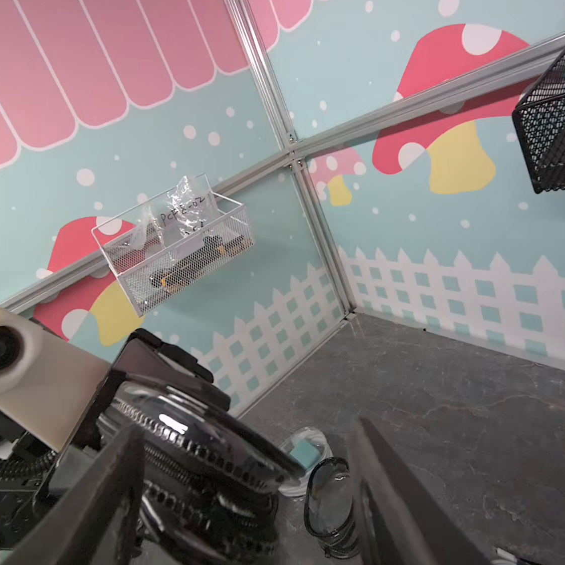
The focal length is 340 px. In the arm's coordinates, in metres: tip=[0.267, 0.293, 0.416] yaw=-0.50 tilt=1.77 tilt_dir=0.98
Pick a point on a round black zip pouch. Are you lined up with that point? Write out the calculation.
Round black zip pouch: at (201, 434)
Spot straight below the gripper: below the image
Offset right in the image ≈ -0.014 m
Offset up in the image ≈ 0.009 m
Image right, in the arm's axes = (cos(yaw), sin(yaw)) = (cos(-0.50), sin(-0.50)) = (0.878, -0.479)
Image up, in the arm's axes = (-sin(yaw), cos(yaw)) = (0.479, 0.878)
Move = offset right × image right + offset up × image up = -0.014 × (0.878, -0.479) + 0.009 × (0.479, 0.878) = (-0.008, 0.015) m
Goal = tip + move = (0.267, 0.293) + (-0.008, 0.015) = (0.259, 0.308) m
Distance to move = √((-0.008)² + 0.015²) = 0.017 m
Lined up (within 0.02 m)? 0.017 < 0.02, so yes
